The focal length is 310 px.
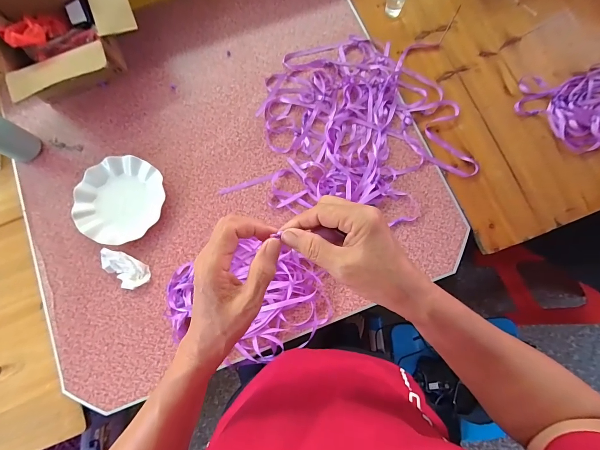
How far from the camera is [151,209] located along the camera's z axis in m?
0.634

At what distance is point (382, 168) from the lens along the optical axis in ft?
2.113

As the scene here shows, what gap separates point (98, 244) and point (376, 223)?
0.602 m

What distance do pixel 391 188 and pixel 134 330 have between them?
0.586 metres

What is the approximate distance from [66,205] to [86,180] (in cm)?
7.2

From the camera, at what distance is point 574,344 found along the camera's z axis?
1.270 m

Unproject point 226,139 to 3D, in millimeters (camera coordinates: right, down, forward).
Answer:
(-160, -188, 678)

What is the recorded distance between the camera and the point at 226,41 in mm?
723

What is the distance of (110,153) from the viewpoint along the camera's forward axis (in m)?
0.679

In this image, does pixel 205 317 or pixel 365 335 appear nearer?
pixel 205 317

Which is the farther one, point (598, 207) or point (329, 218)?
point (598, 207)

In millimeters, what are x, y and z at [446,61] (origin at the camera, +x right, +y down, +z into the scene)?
(332, -369, 701)

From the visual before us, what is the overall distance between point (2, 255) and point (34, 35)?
1.478 ft

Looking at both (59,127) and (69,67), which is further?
(59,127)

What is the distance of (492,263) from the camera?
4.096ft

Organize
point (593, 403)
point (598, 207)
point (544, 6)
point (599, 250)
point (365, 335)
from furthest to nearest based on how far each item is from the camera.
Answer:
point (365, 335), point (599, 250), point (544, 6), point (598, 207), point (593, 403)

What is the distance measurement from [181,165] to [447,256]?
58.4 cm

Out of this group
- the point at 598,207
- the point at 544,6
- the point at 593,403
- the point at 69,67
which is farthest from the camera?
the point at 544,6

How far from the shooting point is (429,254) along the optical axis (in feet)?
2.024

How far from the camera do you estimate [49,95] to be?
0.689 meters

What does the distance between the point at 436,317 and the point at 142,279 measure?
22.05 inches

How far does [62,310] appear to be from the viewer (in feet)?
2.026

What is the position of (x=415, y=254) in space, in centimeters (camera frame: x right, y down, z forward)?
(23.0, 5.8, 61.9)
